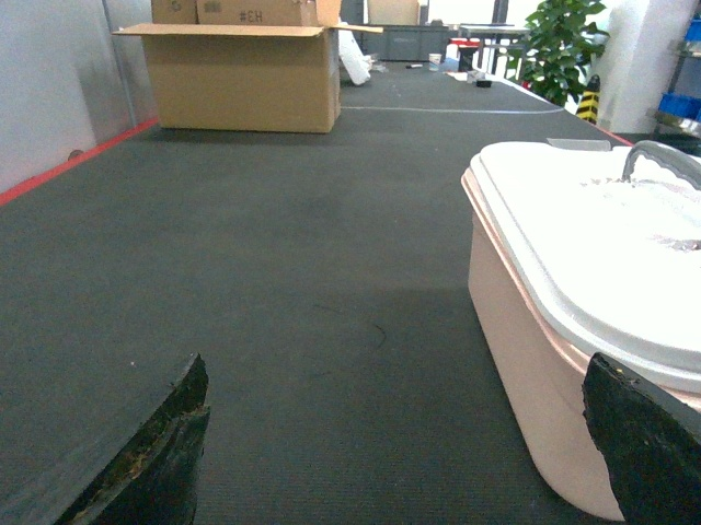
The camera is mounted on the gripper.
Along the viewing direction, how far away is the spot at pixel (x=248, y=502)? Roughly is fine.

30 cm.

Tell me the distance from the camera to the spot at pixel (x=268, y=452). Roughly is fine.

33 cm.

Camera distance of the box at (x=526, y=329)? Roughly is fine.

30 cm.

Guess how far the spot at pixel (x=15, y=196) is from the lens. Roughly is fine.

78 cm.

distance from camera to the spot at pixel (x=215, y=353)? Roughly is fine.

42 cm.

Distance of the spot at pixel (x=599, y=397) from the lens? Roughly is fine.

9 cm.

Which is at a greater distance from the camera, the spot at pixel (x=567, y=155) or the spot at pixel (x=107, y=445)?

The spot at pixel (x=567, y=155).

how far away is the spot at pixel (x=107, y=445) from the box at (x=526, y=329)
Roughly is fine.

28 cm.

